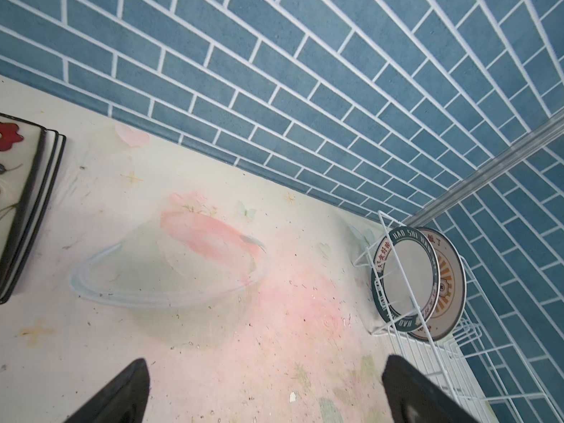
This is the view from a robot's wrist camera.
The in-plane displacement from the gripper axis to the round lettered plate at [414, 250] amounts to 27 cm to the right and 14 cm down.
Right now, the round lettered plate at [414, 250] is 43 cm from the gripper tips.
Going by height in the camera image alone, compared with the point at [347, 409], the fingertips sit higher.
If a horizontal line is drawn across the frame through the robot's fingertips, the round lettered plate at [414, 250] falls above it.
